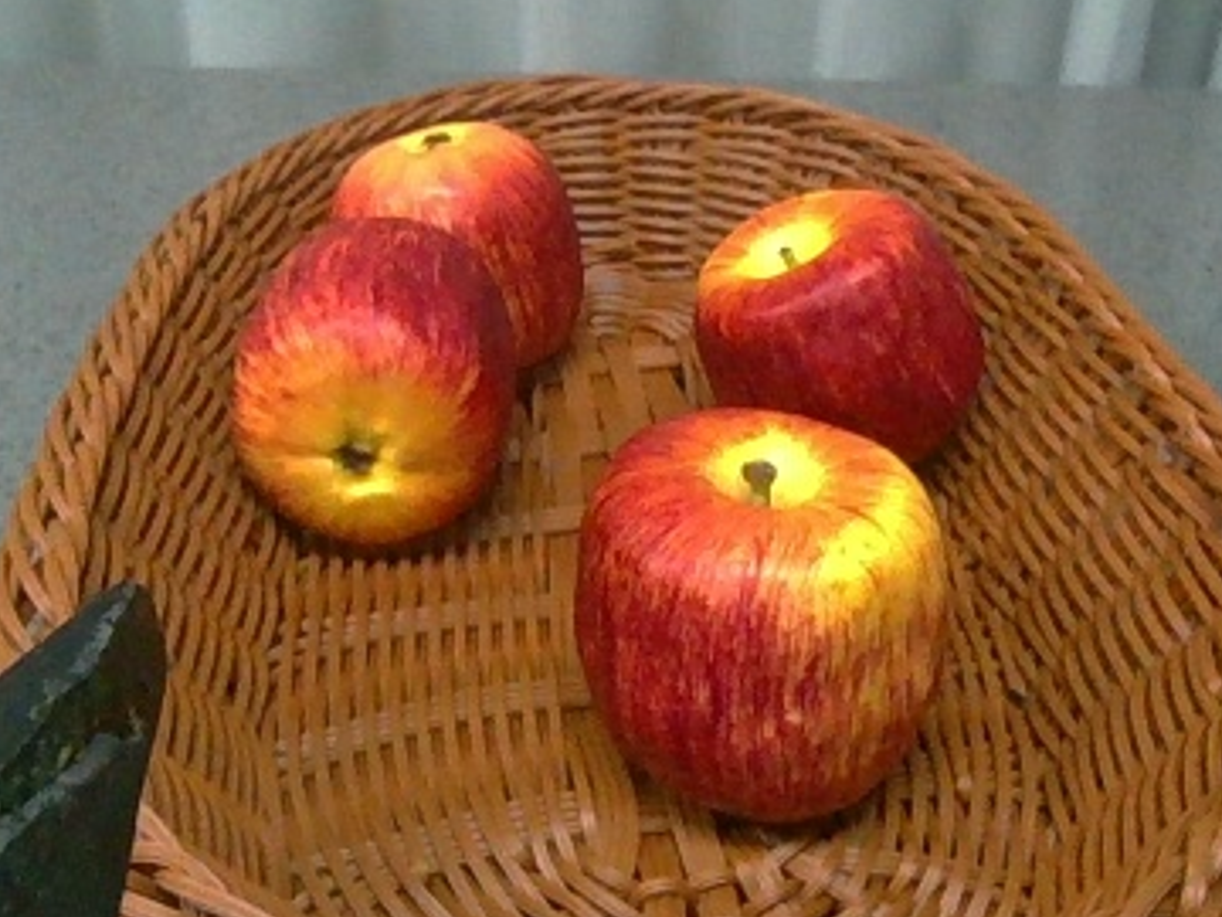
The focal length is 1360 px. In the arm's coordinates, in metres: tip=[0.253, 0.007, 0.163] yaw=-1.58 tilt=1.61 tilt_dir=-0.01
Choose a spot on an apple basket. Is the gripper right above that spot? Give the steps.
Apple basket: at (409, 884)
Going straight down, the gripper lands: below the image
Gap right in the image ≈ -0.037 m
Gap up in the image ≈ 0.087 m
Image right, in the arm's axes = (cos(yaw), sin(yaw)) = (cos(-1.58), sin(-1.58)) = (-0.009, -1.000)
Image up, in the arm's axes = (-sin(yaw), cos(yaw)) = (1.000, -0.009)
Move = gap right × image right + gap up × image up = -0.037 × (-0.009, -1.000) + 0.087 × (1.000, -0.009) = (0.087, 0.036) m
New position = tip + move = (0.253, 0.007) + (0.087, 0.036) = (0.340, 0.043) m
Distance to move = √(0.087² + 0.036²) = 0.094 m
Lined up (within 0.02 m)? 0.094 ≥ 0.02, so no
